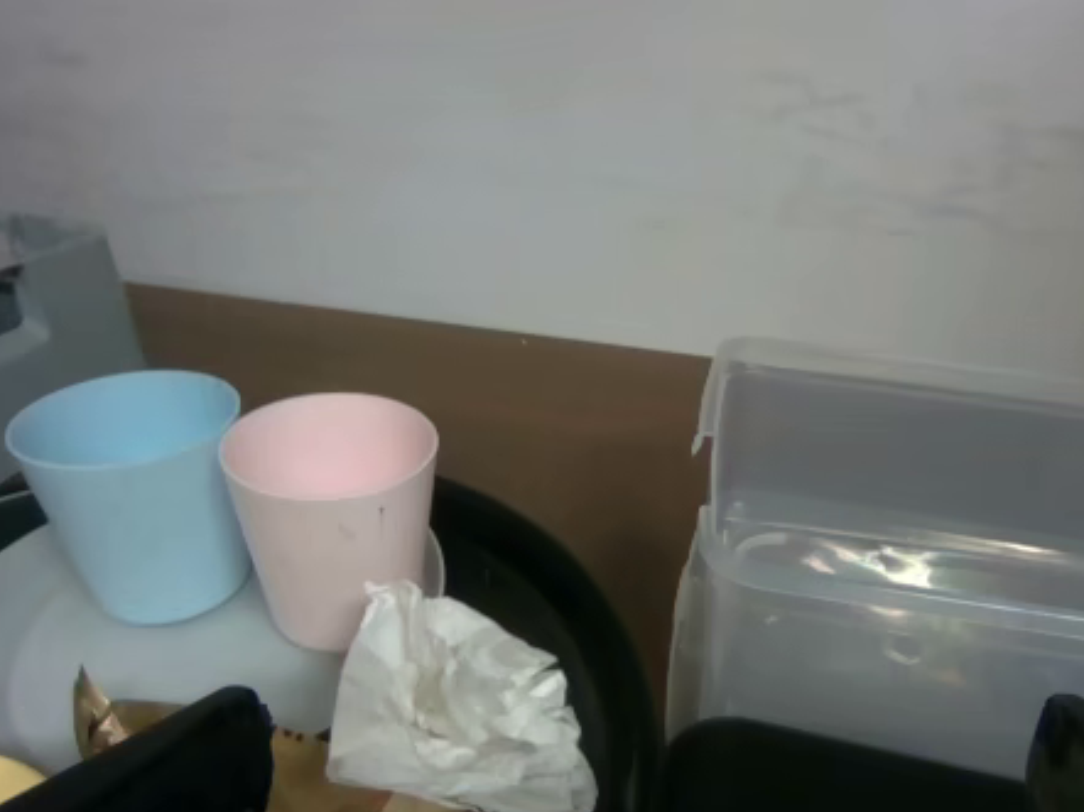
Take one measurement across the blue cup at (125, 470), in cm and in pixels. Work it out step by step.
True span ≈ 10.1 cm
Endpoints: (119, 375), (135, 622)
Span in the image = √((135 - 119)² + (622 - 375)²) = 248 px
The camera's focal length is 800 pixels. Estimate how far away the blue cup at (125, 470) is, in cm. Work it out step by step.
Distance from the camera = focal length · true span / span in the image = 800 · 10.1 / 248 = 32.6 cm
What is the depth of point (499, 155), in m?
0.579
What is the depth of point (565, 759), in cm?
23.0
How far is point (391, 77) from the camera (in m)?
0.564
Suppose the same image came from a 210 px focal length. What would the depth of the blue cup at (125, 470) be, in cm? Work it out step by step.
Distance from the camera = focal length · true span / span in the image = 210 · 10.1 / 248 = 8.6 cm
